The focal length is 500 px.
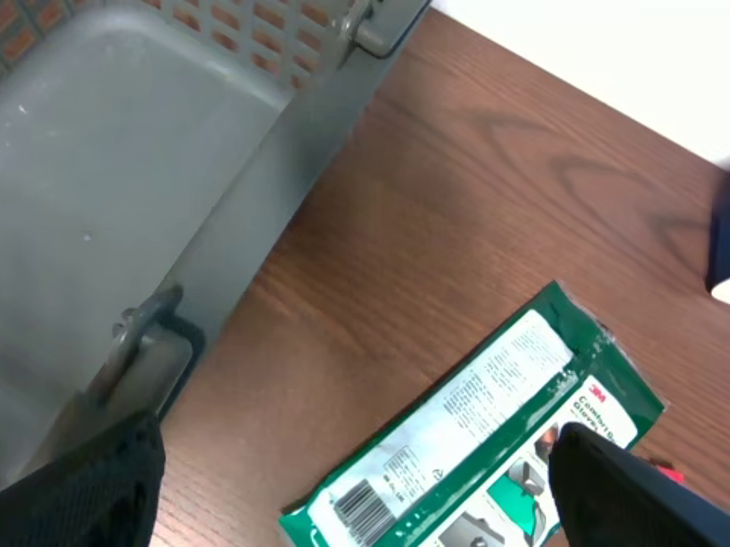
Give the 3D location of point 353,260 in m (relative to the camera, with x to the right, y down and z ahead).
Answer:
(-0.010, -0.011, 0.409)

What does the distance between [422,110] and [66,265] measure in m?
0.329

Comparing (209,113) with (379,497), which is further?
(209,113)

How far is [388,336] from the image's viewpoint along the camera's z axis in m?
0.397

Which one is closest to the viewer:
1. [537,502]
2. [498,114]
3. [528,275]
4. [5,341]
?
[5,341]

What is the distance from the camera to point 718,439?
433mm

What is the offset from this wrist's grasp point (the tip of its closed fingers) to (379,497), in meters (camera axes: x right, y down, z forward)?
(0.014, 0.125, 0.254)

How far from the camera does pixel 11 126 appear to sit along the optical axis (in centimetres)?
36.2

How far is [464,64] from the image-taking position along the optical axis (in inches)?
19.44

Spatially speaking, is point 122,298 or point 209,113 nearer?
point 122,298

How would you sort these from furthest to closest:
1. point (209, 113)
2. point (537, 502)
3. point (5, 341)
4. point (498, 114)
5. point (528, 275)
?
point (498, 114), point (528, 275), point (209, 113), point (537, 502), point (5, 341)

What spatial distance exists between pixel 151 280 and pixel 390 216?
0.199 m

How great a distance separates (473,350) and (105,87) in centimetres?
36.5

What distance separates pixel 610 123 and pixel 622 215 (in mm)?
102

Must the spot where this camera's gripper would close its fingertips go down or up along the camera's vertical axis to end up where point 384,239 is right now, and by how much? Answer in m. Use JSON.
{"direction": "up", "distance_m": 0.063}

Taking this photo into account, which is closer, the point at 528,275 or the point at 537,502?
the point at 537,502

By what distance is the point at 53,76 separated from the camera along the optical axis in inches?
14.85

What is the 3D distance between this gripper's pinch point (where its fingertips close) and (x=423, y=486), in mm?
290

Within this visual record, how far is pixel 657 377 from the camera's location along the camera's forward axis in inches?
17.25

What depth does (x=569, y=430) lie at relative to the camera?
0.089 meters

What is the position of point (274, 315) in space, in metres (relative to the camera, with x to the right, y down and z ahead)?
(-0.071, 0.032, 0.383)

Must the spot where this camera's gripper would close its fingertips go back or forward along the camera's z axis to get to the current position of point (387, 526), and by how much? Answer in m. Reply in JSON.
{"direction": "forward", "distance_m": 0.246}

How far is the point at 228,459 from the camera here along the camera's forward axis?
346mm

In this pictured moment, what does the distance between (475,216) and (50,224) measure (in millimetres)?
341

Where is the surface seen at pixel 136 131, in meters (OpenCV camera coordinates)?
(-0.181, -0.112, 0.383)

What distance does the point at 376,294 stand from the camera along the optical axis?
0.405 metres

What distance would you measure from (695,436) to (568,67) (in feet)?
1.203
